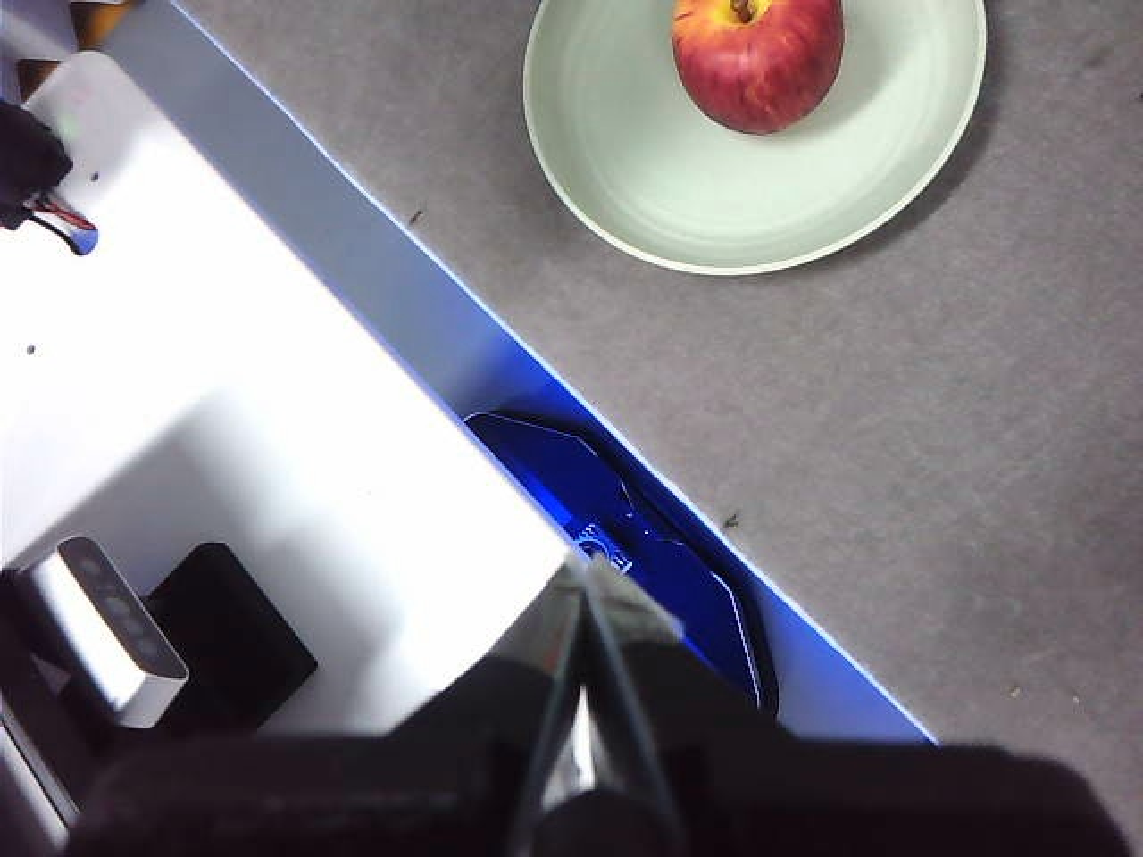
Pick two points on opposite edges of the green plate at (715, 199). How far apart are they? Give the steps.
Real span ≈ 18.7 cm
Edges: (531, 138), (959, 138)
Apparent span = 959 - 531 = 428 px
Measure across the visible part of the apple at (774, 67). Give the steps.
Real span ≈ 6.4 cm
Edges: (677, 67), (838, 67)
Apparent span = 838 - 677 = 161 px
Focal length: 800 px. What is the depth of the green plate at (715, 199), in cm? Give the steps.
Distance = focal length × real span / apparent span = 800 × 18.7 / 428 = 35.0 cm
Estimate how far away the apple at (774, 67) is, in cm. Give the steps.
Distance = focal length × real span / apparent span = 800 × 6.4 / 161 = 31.8 cm
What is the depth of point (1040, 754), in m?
0.31
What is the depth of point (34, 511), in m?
0.44
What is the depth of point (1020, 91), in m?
0.35
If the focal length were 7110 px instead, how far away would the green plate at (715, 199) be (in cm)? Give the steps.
Distance = focal length × real span / apparent span = 7110 × 18.7 / 428 = 310.6 cm
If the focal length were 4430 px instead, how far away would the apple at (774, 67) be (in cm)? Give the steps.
Distance = focal length × real span / apparent span = 4430 × 6.4 / 161 = 176.1 cm
